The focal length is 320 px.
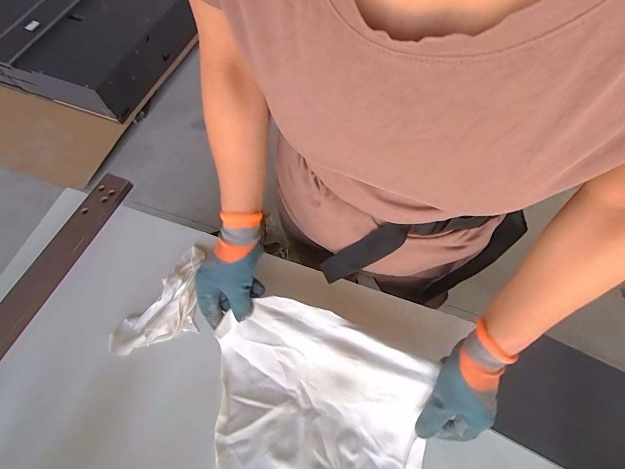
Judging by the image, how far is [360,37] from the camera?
6.96 inches

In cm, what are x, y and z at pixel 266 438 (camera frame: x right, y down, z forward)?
(-6.3, 27.9, 44.3)

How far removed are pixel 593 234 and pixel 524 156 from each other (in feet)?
0.559

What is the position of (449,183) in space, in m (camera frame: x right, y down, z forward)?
(0.094, -0.035, 0.223)

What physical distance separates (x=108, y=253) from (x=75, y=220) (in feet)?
0.259

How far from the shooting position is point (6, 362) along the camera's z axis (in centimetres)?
48.3

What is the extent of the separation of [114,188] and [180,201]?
1021 millimetres

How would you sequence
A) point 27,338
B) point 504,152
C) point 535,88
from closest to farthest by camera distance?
point 535,88 < point 504,152 < point 27,338

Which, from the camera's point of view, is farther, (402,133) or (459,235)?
(459,235)

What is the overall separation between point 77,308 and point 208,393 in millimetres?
262

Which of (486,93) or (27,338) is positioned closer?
(486,93)

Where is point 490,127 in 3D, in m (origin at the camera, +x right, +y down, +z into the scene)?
(0.101, -0.061, 0.182)

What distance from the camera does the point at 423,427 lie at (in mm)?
391

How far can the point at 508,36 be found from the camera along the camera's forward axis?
5.85 inches

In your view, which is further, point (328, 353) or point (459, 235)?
point (328, 353)

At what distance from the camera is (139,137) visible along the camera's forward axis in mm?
1645

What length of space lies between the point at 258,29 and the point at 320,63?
46mm

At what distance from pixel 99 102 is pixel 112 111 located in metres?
0.060

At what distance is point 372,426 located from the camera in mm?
438

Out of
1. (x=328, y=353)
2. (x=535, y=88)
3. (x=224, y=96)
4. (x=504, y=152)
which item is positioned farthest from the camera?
(x=328, y=353)

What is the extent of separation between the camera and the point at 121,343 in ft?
1.578

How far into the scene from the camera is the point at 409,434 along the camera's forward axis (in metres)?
0.422

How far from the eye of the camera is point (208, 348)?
19.39 inches
